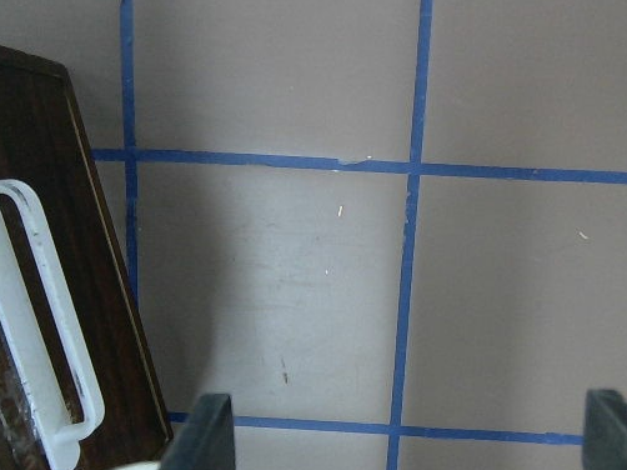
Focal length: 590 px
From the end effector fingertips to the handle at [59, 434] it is 0.290 metres.
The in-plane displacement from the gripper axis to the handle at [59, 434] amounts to 0.204 metres to the left and 0.106 metres down.
